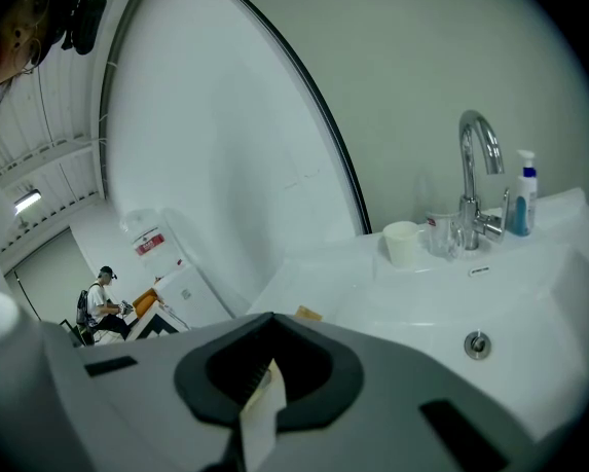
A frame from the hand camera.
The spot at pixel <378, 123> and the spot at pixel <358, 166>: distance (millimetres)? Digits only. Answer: 141
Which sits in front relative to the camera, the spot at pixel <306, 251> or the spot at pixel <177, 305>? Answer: spot at pixel <306, 251>
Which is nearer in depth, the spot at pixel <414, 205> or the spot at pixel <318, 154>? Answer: spot at pixel <318, 154>
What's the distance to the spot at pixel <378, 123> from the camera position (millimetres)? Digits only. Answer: 369
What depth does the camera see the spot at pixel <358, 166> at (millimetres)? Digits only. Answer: 451
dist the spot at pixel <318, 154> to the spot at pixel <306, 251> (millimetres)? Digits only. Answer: 271
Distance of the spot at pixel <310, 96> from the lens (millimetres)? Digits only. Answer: 362
